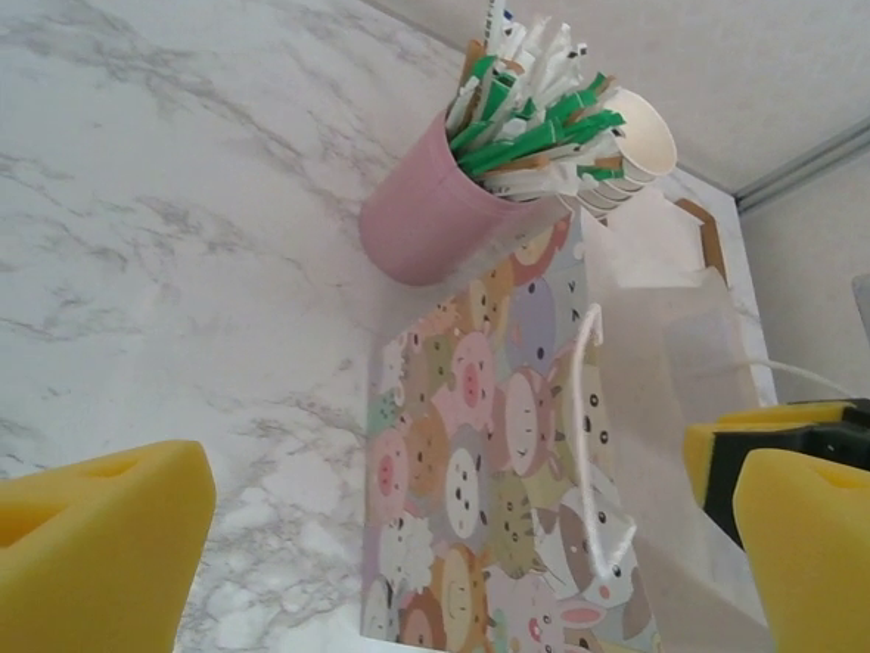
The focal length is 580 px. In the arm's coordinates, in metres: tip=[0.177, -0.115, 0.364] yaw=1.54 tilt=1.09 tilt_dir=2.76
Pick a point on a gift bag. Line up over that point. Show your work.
Gift bag: pixel (499, 531)
Spot straight below the gripper: (166, 553)
Gap right in the image ≈ 0.122 m
Gap up in the image ≈ 0.009 m
Image right, in the arm's axes = (cos(yaw), sin(yaw)) = (cos(1.54), sin(1.54)) = (0.031, 1.000)
Image up, in the arm's axes = (-sin(yaw), cos(yaw)) = (-1.000, 0.031)
Move = gap right * image right + gap up * image up = 0.122 * (0.031, 1.000) + 0.009 * (-1.000, 0.031) = (-0.005, 0.122) m
Goal = tip + move = (0.177, -0.115) + (-0.005, 0.122) = (0.172, 0.007) m
Length of the move = sqrt((-0.005)^2 + 0.122^2) = 0.122 m
Lined up before moving (within 0.02 m)? 0.122 >= 0.02, so no
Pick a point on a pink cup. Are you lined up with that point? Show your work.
Pink cup: pixel (428, 217)
Spot straight below the gripper: (166, 553)
Gap right in the image ≈ 0.120 m
Gap up in the image ≈ 0.247 m
Image right, in the arm's axes = (cos(yaw), sin(yaw)) = (cos(1.54), sin(1.54)) = (0.031, 1.000)
Image up, in the arm's axes = (-sin(yaw), cos(yaw)) = (-1.000, 0.031)
Move = gap right * image right + gap up * image up = 0.120 * (0.031, 1.000) + 0.247 * (-1.000, 0.031) = (-0.243, 0.128) m
Goal = tip + move = (0.177, -0.115) + (-0.243, 0.128) = (-0.066, 0.013) m
Length of the move = sqrt((-0.243)^2 + 0.128^2) = 0.275 m
Lined up (within 0.02 m)? 0.275 >= 0.02, so no
